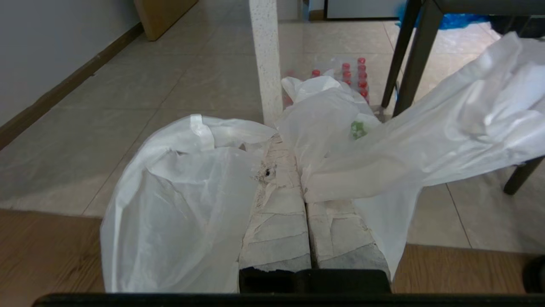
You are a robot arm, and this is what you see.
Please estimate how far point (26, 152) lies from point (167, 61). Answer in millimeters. 888
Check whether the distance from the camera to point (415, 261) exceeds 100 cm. No.
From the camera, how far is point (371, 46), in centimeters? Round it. 169
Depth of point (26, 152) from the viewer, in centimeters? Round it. 118
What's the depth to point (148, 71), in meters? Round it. 1.64
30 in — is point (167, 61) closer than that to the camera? No.
